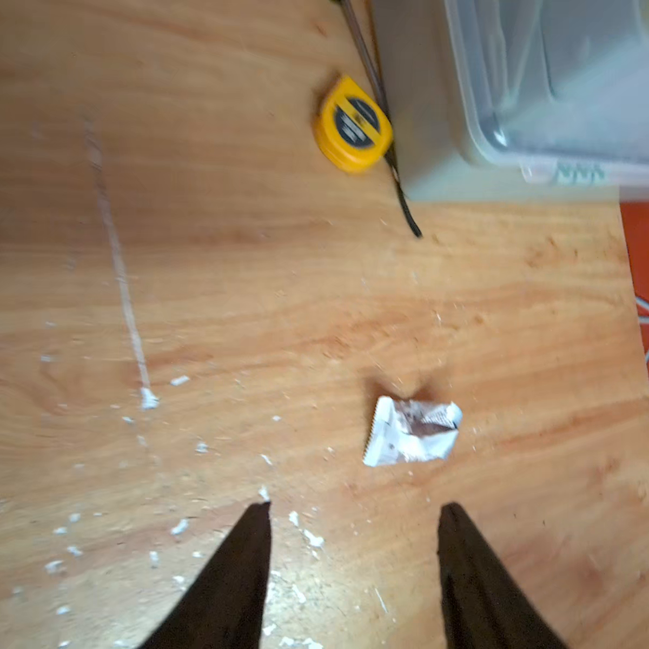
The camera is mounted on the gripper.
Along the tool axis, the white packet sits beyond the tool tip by 141 millimetres.
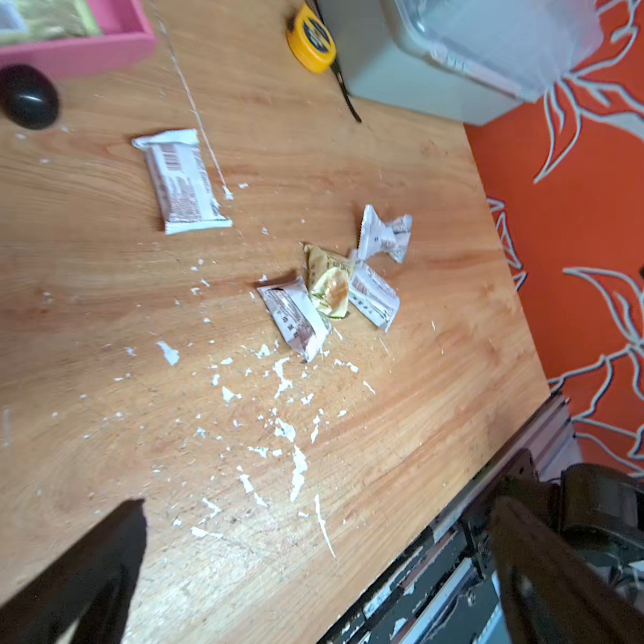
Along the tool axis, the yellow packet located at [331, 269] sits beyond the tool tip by 254 millimetres.
